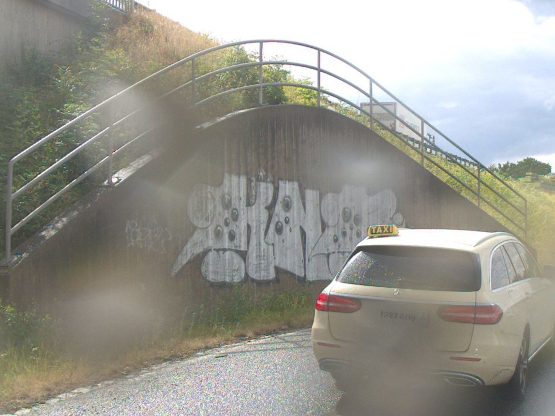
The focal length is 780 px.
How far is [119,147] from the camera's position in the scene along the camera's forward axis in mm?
13351

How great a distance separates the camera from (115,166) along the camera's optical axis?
12.8m

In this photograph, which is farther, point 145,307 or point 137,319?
point 145,307

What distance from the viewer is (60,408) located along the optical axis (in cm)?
675

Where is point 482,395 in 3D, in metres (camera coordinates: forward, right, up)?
(6.01, 1.60, -1.40)

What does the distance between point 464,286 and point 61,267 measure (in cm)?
603

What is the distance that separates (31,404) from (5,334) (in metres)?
2.69

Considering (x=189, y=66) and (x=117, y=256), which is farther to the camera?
(x=189, y=66)

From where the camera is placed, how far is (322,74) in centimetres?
1641

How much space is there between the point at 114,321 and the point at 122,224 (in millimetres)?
1868

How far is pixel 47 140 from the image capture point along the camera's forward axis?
11878 millimetres

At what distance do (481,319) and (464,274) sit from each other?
38 cm

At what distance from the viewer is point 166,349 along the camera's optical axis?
9.23 metres

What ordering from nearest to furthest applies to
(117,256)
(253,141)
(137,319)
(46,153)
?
(137,319) → (117,256) → (46,153) → (253,141)

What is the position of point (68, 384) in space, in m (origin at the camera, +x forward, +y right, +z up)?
(7.36, -1.95, -1.57)

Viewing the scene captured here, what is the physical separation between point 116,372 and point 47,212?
156 inches

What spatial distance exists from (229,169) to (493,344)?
824cm

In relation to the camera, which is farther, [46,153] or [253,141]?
[253,141]

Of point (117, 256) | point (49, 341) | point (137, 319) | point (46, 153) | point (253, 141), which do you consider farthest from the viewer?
point (253, 141)

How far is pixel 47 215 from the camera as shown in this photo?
11.3 m

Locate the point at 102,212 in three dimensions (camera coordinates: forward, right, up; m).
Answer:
(11.15, -2.45, -0.06)

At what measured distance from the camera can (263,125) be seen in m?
14.6

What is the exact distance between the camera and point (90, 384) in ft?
24.5
